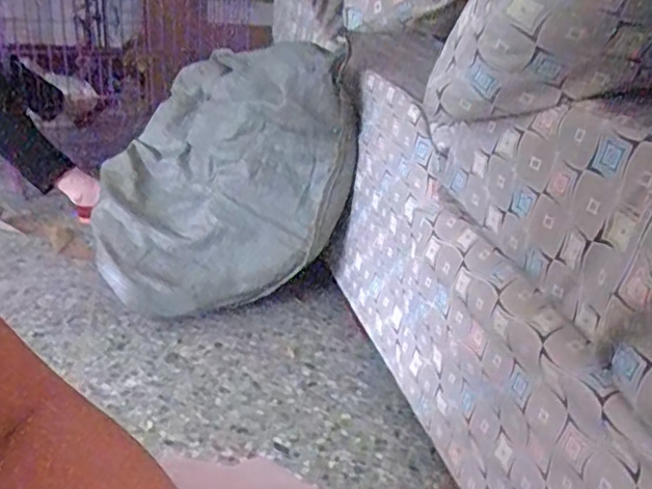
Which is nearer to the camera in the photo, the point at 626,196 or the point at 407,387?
the point at 626,196

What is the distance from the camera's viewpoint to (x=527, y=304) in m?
0.759

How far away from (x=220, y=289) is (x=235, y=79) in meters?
0.456

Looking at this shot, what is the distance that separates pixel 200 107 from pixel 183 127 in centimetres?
6.3

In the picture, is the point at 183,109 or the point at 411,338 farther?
the point at 183,109

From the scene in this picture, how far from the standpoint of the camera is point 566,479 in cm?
68.9

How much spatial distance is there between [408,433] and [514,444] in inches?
14.04

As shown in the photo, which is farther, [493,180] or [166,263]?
[166,263]

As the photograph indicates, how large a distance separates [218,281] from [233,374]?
204 millimetres

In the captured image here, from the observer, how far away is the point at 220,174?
1.355 metres

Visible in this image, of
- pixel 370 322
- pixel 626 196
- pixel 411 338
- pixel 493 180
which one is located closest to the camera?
pixel 626 196

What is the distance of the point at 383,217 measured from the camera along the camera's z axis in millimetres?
1164

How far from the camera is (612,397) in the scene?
61.2 centimetres

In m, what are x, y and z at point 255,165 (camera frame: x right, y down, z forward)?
(-0.143, -0.161, 1.301)

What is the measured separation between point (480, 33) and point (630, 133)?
0.592 ft

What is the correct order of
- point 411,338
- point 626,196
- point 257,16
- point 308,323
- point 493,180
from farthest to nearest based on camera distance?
1. point 257,16
2. point 308,323
3. point 411,338
4. point 493,180
5. point 626,196

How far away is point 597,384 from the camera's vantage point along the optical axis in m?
0.634

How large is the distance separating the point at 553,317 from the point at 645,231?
0.203 m

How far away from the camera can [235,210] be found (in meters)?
1.328

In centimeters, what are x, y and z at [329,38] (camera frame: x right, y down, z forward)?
(0.8, -46.2, 143.7)

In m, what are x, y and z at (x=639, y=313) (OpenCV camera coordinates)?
(0.261, 0.057, 0.533)

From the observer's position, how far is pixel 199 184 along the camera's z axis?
139.0cm

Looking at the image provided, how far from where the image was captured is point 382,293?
3.973 ft
